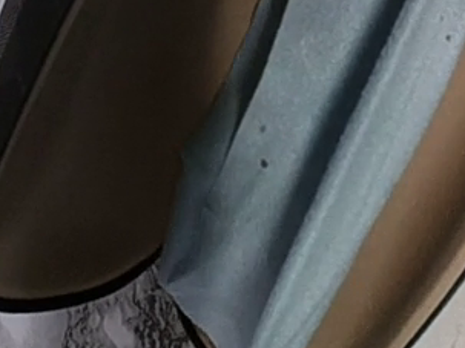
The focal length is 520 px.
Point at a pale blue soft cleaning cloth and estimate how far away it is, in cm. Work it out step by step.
Location: (298, 158)
Edges: (246, 37), (432, 114)
Apparent size = √((432 - 246)² + (114 - 37)²) = 201 px
True size ≈ 4.4 cm
Depth = focal length × true size / apparent size = 520 × 4.4 / 201 = 11.4 cm
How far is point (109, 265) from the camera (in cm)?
11.2
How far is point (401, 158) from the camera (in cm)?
10.1
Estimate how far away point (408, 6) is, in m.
0.100
